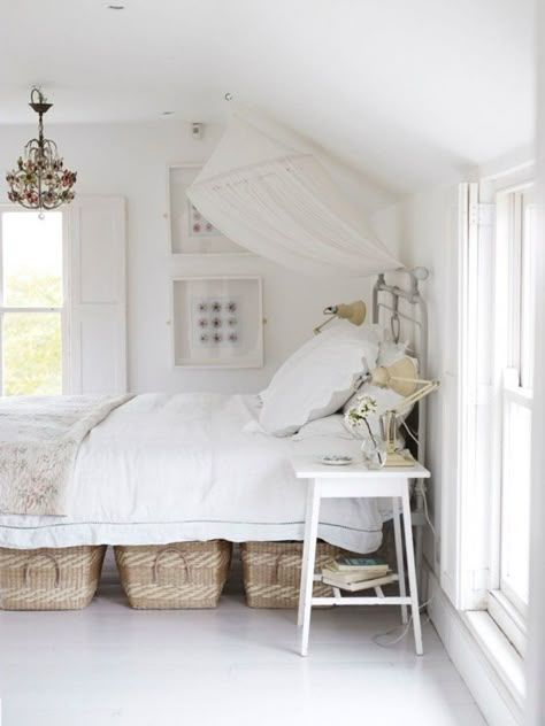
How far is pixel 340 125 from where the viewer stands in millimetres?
4703

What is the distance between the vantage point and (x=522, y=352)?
3.29 meters

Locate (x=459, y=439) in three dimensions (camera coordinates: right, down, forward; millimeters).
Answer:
(644, 264, 3418)

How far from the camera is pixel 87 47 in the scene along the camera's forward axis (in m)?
4.70

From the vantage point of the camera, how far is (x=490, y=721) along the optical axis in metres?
2.97

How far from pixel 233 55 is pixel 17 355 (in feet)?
10.7

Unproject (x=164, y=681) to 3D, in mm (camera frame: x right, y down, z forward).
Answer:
(-370, 1098, 3414)

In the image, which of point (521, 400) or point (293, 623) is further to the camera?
point (293, 623)

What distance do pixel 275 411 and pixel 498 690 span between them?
1.81 m

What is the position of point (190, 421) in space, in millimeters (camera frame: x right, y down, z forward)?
(-390, 276, 4711)

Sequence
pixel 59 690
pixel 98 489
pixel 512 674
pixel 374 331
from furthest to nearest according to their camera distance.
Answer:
1. pixel 374 331
2. pixel 98 489
3. pixel 59 690
4. pixel 512 674

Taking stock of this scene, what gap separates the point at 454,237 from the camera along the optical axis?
353cm

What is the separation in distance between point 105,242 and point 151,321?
0.63 meters

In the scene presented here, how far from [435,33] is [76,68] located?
289 cm

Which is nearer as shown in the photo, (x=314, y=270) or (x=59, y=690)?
(x=59, y=690)

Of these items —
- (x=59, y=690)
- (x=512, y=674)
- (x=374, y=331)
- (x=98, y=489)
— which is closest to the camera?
(x=512, y=674)

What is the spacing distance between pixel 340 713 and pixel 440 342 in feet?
4.84

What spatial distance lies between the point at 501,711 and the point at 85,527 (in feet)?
6.06

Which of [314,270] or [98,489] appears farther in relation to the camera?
[314,270]

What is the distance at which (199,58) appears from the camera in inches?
194

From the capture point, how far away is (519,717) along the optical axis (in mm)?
2623

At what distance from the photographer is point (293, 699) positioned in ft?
10.7

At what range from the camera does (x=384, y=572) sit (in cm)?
383
